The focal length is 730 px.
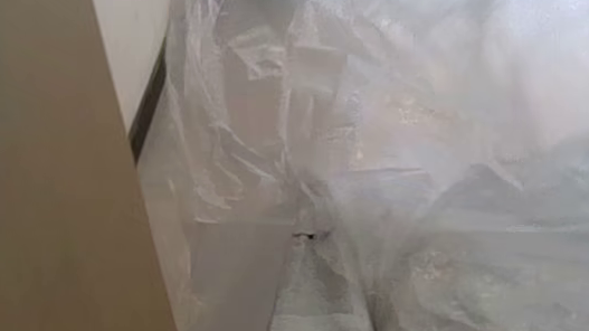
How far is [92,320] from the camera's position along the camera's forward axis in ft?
1.635

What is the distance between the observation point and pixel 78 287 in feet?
1.566

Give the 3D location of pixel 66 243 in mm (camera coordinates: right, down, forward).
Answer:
(-145, 50, 459)

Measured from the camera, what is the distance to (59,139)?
1.562ft

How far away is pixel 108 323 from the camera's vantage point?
542 millimetres

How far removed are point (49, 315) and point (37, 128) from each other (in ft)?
0.363

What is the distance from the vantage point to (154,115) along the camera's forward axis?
1.322m

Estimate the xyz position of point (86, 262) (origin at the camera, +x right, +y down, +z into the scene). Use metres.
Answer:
(-0.145, 0.068, 0.502)

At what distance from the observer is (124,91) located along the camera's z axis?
118.3 cm

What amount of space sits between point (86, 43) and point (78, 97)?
5.7cm

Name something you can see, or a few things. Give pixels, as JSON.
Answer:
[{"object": "bag", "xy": [459, 113]}]

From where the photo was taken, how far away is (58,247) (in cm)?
44.3

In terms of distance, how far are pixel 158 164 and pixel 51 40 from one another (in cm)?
75.3

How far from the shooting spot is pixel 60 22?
50.1cm
